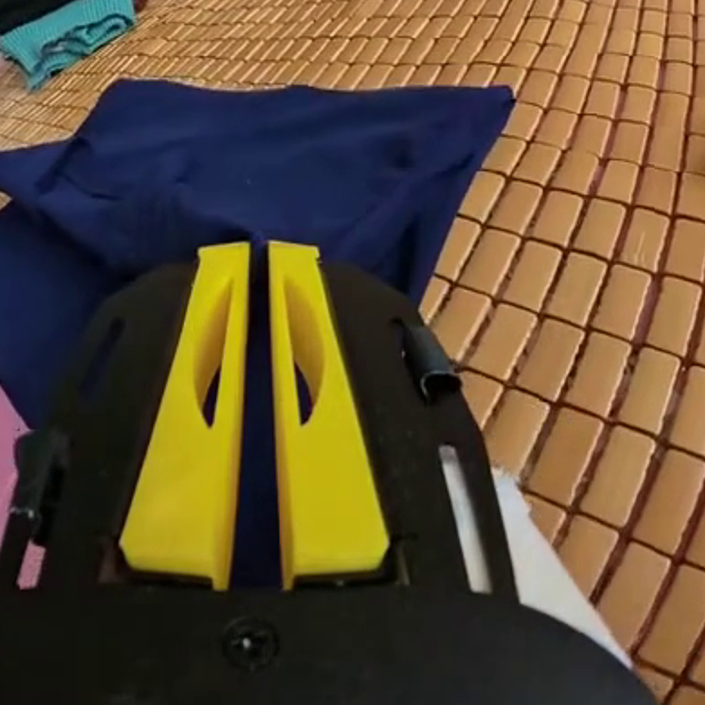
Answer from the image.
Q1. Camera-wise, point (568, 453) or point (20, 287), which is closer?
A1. Point (568, 453)

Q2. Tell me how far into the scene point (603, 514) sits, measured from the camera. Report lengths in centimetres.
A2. ~19.8 cm

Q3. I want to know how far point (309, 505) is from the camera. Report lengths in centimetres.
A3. ~6.9 cm

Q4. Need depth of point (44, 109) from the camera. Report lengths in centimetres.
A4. ~60.1 cm

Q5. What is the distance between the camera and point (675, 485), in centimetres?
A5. ~19.3 cm

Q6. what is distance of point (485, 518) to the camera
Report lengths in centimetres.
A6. ~7.2 cm

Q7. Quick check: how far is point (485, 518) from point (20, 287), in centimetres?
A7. ~41.5 cm

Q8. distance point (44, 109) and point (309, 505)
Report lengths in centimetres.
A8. ~79.3 cm

